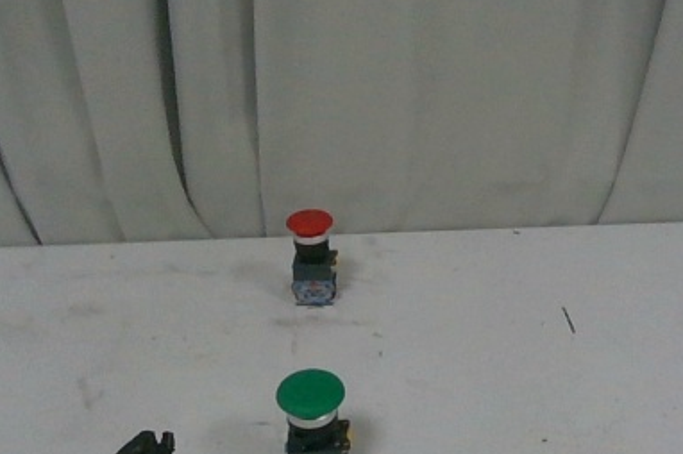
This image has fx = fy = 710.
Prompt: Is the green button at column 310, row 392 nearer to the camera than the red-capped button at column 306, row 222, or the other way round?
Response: The green button is closer to the camera.

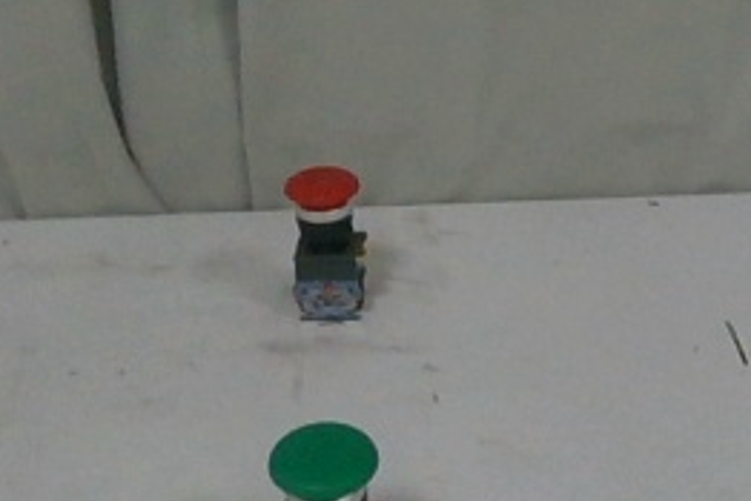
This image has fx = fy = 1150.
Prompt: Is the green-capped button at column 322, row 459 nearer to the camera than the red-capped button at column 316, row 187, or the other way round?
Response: The green-capped button is closer to the camera.

